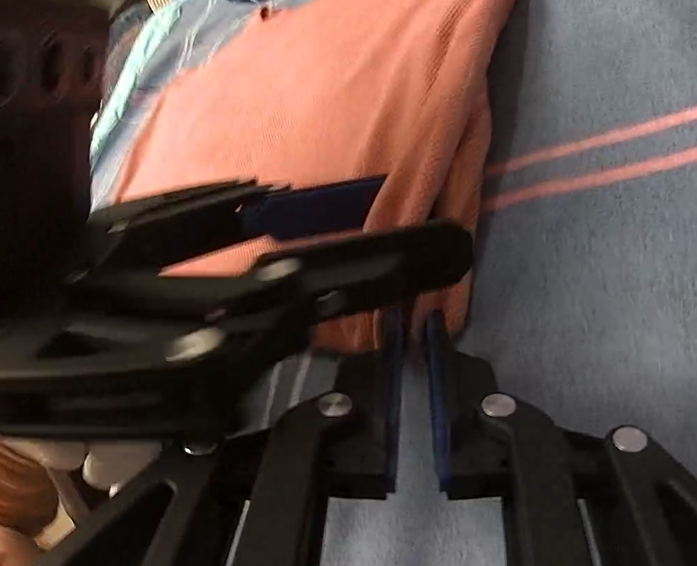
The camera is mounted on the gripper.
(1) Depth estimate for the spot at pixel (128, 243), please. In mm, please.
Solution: 131 millimeters.
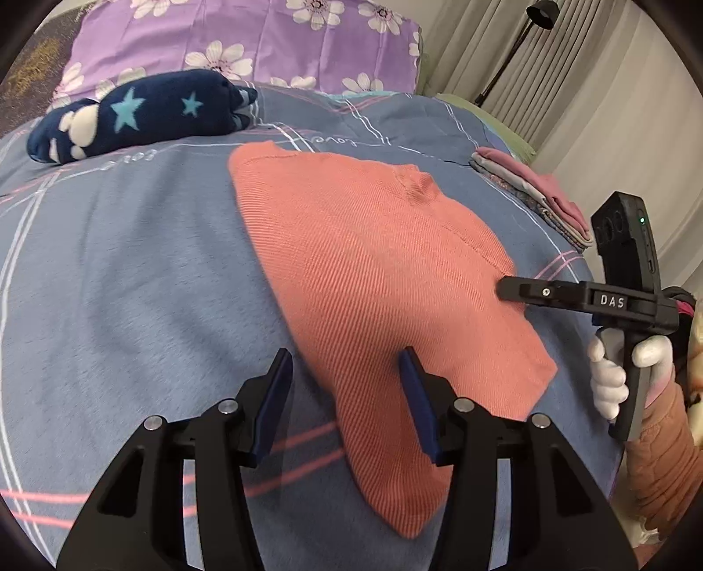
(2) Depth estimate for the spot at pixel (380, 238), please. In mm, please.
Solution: 164 millimeters.
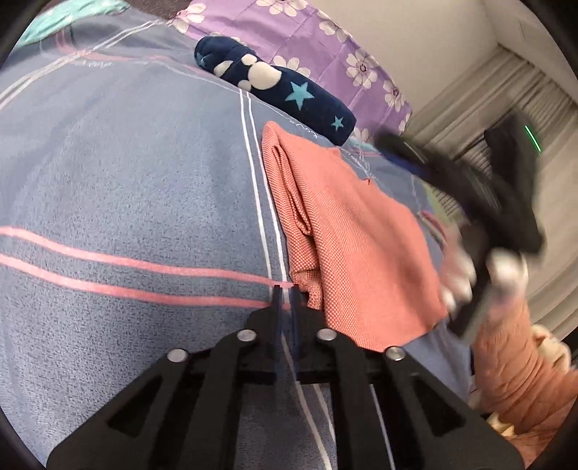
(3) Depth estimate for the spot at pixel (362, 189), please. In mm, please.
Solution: 299 millimeters.
